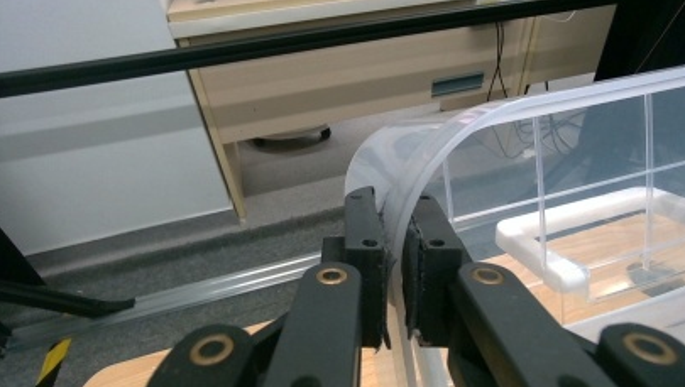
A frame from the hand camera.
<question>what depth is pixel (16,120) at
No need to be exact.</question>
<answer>101 centimeters.</answer>
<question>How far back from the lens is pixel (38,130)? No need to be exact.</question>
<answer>104 centimeters.</answer>
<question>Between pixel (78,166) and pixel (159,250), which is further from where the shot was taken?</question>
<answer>Pixel (159,250).</answer>
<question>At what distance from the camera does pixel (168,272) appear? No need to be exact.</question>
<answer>123 centimeters.</answer>
